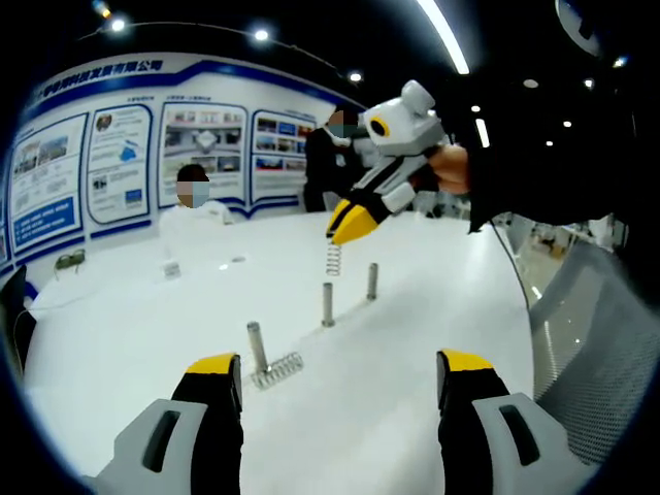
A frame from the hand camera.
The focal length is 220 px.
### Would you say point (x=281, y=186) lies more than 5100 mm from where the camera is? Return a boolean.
false

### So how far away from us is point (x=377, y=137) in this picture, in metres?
0.223 m

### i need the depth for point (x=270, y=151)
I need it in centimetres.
225.2 cm

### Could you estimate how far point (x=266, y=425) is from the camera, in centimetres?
12.8 cm

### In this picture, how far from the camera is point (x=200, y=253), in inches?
21.3 in

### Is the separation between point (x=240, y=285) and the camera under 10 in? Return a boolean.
false

